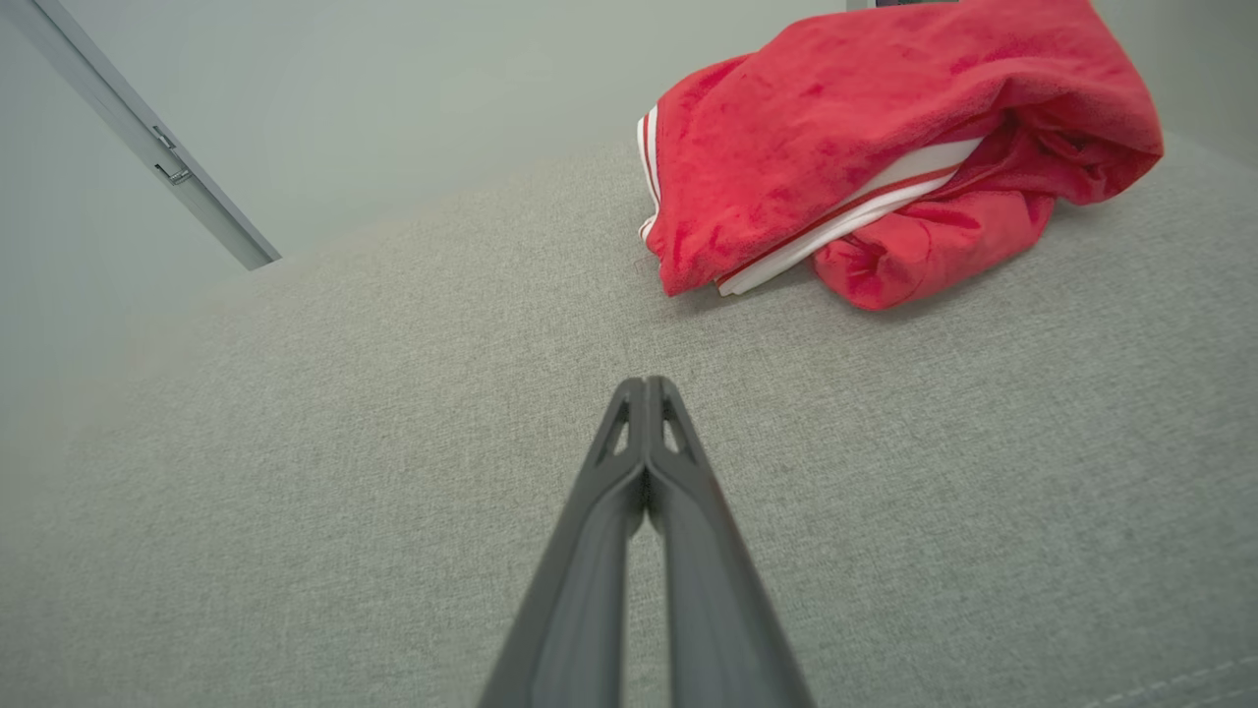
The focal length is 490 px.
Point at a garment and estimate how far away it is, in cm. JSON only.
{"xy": [876, 148], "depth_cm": 17.3}
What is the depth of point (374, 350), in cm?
26.0
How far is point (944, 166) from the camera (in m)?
0.182
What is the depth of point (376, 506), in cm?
19.9
